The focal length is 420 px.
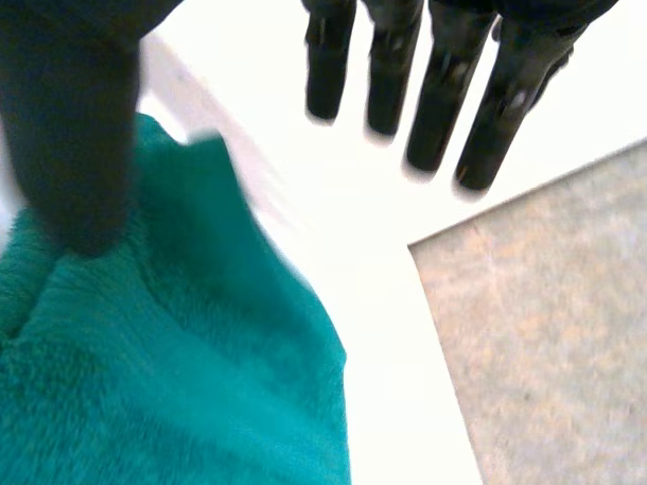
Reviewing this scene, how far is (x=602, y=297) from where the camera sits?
0.630m

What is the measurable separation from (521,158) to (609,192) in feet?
0.518

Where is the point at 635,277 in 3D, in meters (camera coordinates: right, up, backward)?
(0.465, -0.052, -0.621)

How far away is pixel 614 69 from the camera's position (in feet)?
2.127

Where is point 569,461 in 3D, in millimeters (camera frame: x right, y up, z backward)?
(316, -281, -535)

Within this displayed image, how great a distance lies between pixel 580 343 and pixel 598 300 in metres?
0.074

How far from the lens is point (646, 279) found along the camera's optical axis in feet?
2.008

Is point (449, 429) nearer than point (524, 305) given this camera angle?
Yes

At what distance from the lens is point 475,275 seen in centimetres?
76.8

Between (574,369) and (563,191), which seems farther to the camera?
(563,191)

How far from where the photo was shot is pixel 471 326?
0.715 m

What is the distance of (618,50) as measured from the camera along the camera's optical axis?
2.061ft

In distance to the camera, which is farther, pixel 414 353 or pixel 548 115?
pixel 548 115

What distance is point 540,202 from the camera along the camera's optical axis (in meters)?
0.788

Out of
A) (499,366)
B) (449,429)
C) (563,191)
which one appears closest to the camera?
(449,429)

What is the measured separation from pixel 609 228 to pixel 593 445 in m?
0.344

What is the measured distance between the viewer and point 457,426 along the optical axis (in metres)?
0.581

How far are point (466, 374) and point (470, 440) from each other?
0.102 metres

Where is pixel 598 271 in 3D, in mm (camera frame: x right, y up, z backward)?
(432, -45, -655)

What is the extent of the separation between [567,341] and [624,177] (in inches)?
12.71

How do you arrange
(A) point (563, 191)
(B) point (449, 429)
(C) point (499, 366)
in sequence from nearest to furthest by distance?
1. (B) point (449, 429)
2. (C) point (499, 366)
3. (A) point (563, 191)

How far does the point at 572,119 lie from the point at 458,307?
0.370m

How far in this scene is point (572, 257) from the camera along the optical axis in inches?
27.25
